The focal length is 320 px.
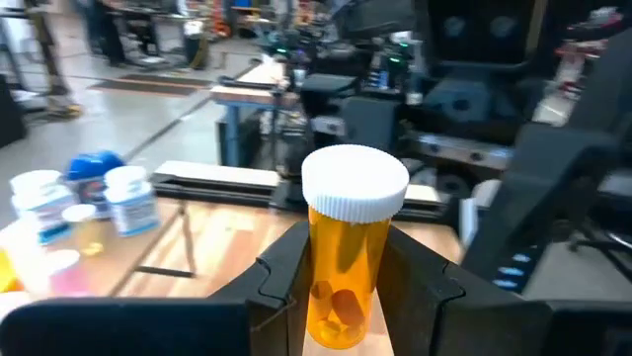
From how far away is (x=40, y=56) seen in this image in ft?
12.29

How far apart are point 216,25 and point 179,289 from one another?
6.76 metres

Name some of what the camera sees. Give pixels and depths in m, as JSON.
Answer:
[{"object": "orange medicine bottle", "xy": [345, 267], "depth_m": 0.088}]

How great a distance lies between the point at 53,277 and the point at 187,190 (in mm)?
496

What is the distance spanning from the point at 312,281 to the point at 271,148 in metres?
2.81

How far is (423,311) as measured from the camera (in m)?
0.07

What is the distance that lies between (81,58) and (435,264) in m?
6.75

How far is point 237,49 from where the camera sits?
21.568ft

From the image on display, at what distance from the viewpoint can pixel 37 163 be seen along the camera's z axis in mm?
2514

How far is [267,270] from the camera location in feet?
0.23

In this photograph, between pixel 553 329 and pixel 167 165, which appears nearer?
pixel 553 329

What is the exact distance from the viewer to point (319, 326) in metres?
0.10

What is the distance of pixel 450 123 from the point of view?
0.516 ft

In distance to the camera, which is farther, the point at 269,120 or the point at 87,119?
the point at 87,119

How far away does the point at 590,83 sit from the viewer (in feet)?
0.43

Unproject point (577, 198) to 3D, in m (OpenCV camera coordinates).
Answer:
(0.118, 0.008, 0.144)

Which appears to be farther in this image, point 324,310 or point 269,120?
point 269,120

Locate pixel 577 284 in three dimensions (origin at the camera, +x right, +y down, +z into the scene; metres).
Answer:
(1.411, 0.564, 1.722)
